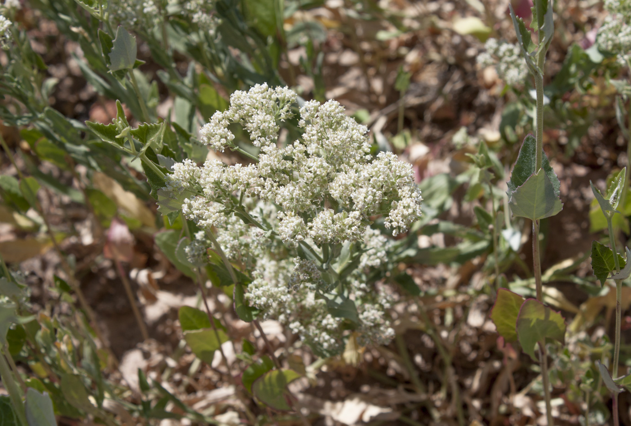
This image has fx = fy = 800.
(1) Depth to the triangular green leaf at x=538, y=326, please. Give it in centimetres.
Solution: roughly 29.1 cm
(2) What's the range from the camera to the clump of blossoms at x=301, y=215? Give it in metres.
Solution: roughly 0.268 m
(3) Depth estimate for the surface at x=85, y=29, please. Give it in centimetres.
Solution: roughly 35.9 cm
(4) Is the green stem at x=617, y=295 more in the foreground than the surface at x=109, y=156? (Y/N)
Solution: Y
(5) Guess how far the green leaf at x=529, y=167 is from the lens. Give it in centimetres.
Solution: roughly 25.9 cm
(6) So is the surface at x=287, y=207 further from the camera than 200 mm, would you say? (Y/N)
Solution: Y
